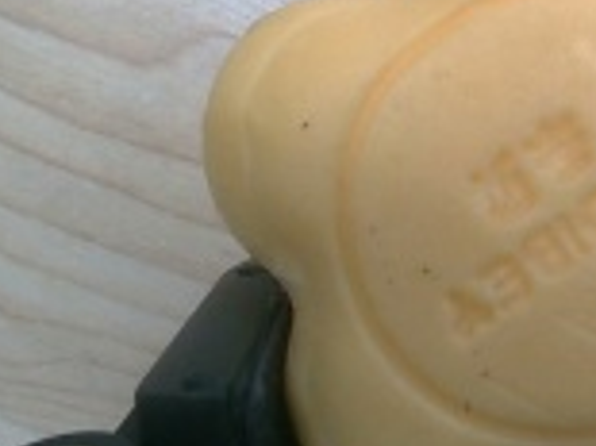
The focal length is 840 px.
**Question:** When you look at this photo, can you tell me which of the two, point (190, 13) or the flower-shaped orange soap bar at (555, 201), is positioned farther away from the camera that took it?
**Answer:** point (190, 13)

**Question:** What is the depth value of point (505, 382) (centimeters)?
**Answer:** 7.0 centimeters

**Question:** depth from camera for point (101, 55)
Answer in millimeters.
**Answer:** 172 millimeters

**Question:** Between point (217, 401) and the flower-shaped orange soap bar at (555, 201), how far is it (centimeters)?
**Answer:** 3.2 centimeters

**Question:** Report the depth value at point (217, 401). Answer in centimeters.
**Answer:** 7.1 centimeters

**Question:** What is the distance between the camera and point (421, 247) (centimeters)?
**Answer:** 7.0 centimeters

